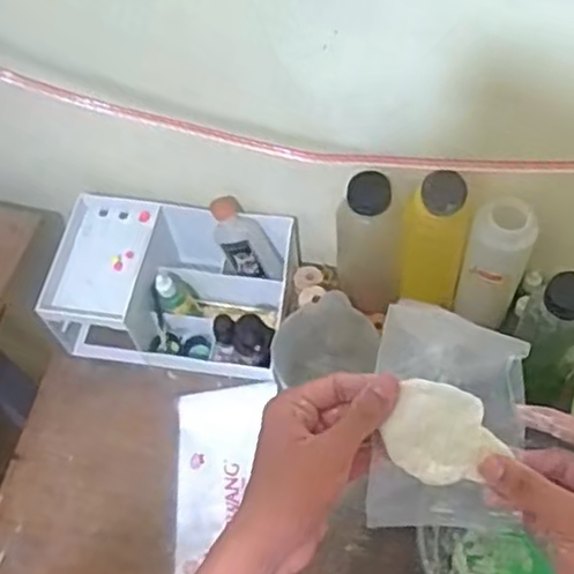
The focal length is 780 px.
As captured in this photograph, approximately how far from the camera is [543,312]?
0.665 m

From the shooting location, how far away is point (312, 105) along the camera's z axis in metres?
0.684

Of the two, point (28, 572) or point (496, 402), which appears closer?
point (496, 402)

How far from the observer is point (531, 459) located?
470 mm

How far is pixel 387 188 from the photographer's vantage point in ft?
2.361

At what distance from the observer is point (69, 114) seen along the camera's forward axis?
2.628 feet

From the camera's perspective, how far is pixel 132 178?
0.843 metres

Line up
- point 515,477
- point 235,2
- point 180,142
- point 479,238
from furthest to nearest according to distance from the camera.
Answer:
point 180,142 → point 479,238 → point 235,2 → point 515,477

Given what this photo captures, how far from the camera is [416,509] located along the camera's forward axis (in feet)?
1.563

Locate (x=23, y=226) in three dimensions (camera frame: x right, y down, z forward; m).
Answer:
(-0.278, -0.062, 0.865)

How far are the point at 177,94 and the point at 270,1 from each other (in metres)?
0.132

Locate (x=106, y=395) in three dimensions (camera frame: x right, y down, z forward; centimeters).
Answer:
(-18.8, 11.5, 83.3)

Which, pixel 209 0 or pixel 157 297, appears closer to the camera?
pixel 209 0

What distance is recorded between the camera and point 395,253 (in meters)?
0.768

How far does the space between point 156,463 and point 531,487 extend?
1.448ft

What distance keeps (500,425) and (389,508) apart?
0.086 metres

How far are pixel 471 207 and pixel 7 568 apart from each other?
560 mm

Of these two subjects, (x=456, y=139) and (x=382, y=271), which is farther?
(x=382, y=271)

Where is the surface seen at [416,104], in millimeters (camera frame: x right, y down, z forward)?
(106, -149, 646)

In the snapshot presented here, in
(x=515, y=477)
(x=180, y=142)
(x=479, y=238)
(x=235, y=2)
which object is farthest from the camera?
(x=180, y=142)

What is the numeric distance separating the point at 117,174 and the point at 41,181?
107 mm

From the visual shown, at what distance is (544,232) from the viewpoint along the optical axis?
77.3cm

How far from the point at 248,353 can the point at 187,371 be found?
83mm
